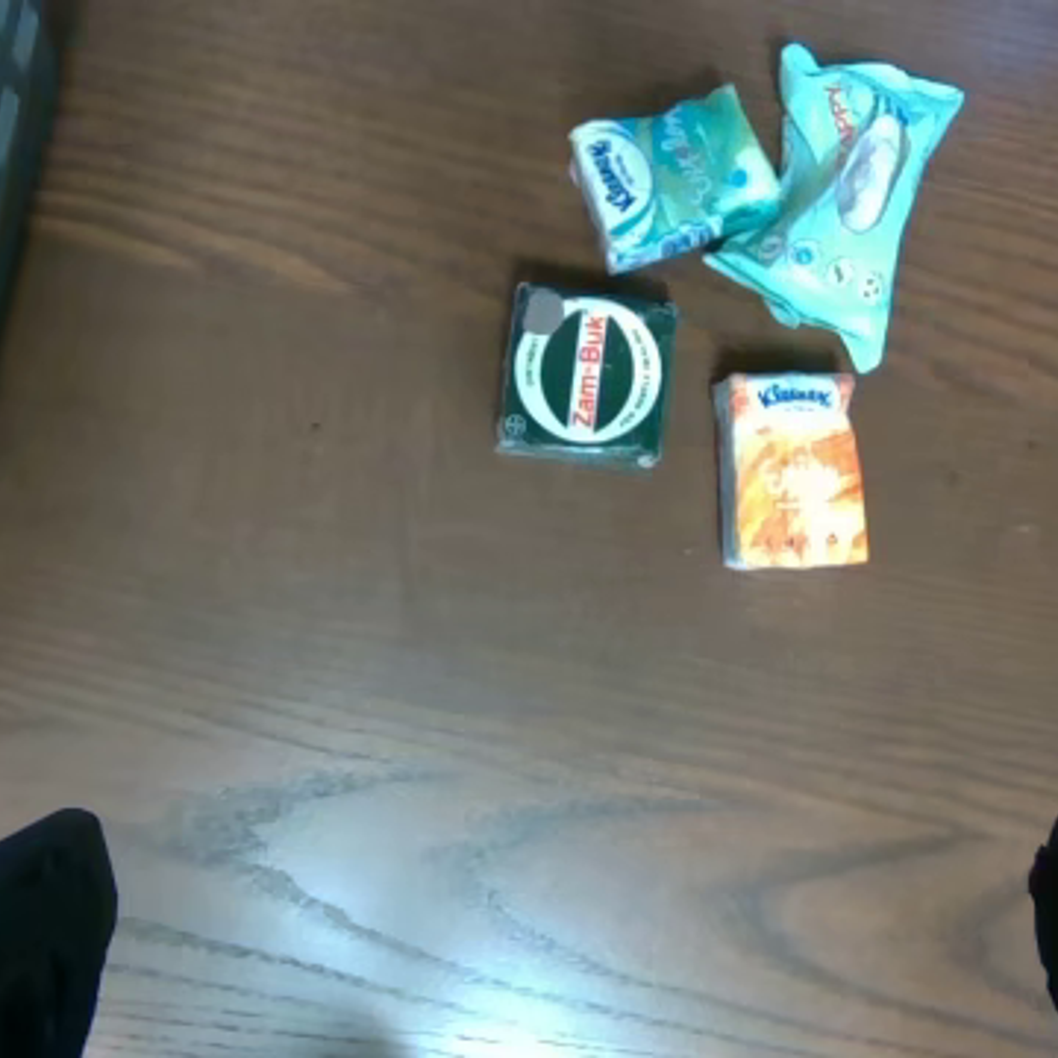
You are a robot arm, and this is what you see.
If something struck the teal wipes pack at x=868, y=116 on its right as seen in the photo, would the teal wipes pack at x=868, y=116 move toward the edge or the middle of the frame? the middle
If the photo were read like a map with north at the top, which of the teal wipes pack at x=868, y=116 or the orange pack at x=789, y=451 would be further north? the teal wipes pack
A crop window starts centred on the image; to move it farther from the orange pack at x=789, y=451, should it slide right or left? left
